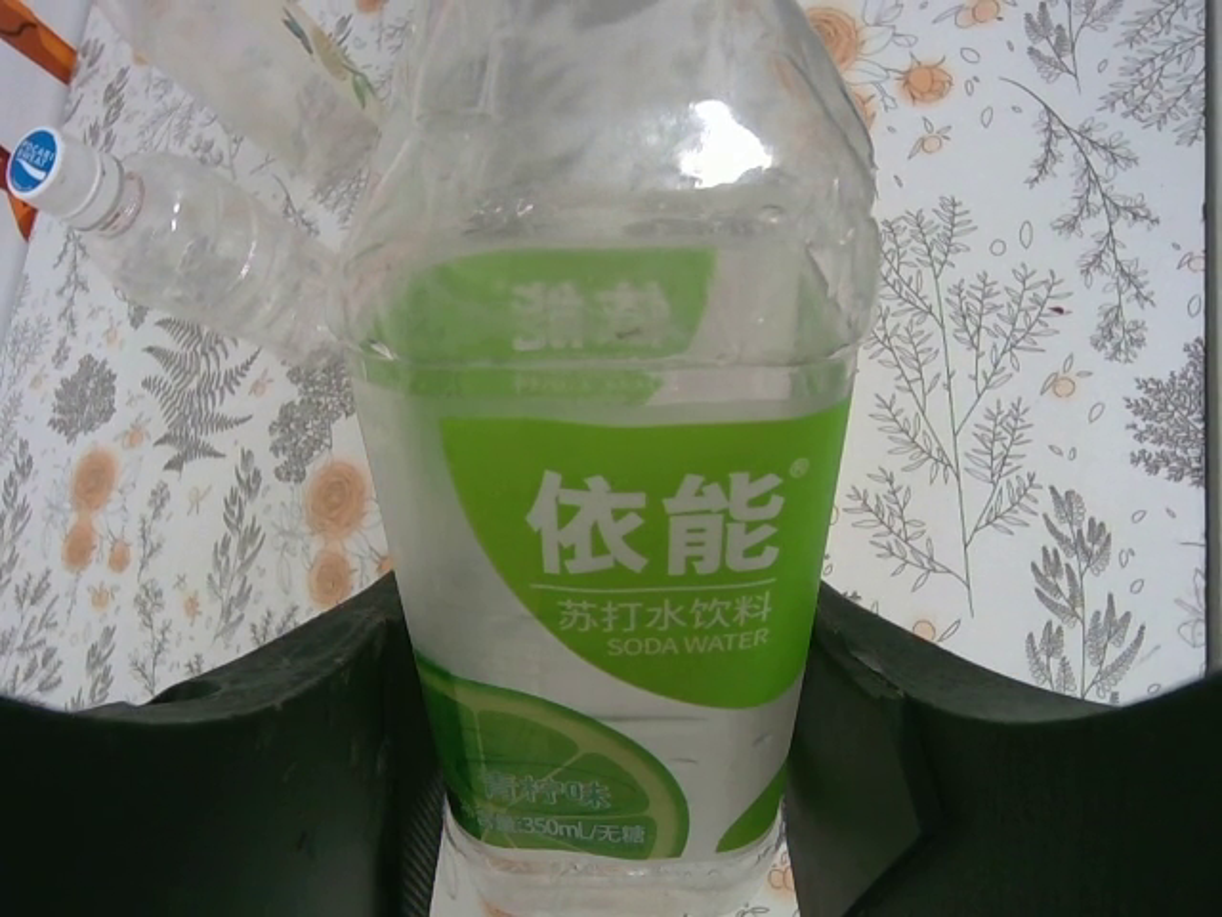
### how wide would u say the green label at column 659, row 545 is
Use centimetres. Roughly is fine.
~4 centimetres

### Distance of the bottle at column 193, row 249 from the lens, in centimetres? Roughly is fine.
~31 centimetres

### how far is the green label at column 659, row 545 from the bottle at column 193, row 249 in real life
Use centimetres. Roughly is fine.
~31 centimetres

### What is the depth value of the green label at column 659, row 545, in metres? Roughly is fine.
~0.08 metres

